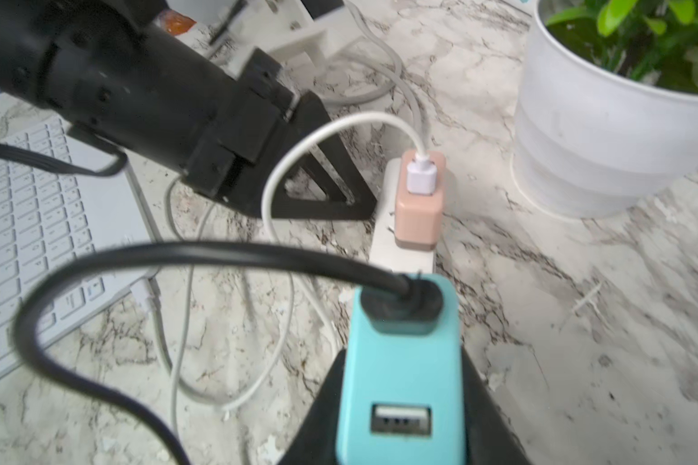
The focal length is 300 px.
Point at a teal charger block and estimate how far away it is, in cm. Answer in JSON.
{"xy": [404, 372], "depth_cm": 6.7}
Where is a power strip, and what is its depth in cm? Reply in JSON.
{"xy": [389, 256], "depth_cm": 18.9}
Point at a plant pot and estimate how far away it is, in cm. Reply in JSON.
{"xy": [612, 135], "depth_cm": 15.3}
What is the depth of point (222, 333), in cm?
19.3
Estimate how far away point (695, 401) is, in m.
0.163
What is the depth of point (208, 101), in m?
0.133
